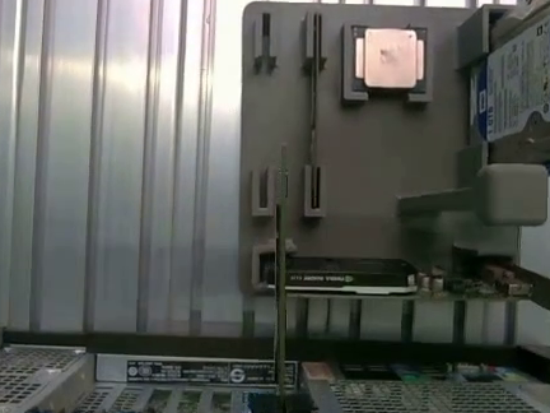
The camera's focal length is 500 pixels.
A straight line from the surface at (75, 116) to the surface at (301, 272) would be 20.7 cm long.
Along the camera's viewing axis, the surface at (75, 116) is 36.9 cm out.
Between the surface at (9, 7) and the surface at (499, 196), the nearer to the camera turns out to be the surface at (499, 196).
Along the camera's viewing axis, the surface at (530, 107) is 29.7 cm out.
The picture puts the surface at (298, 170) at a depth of 36.7 cm.
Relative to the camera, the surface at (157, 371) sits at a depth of 34.9 cm.
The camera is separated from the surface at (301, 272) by 29.7 cm.
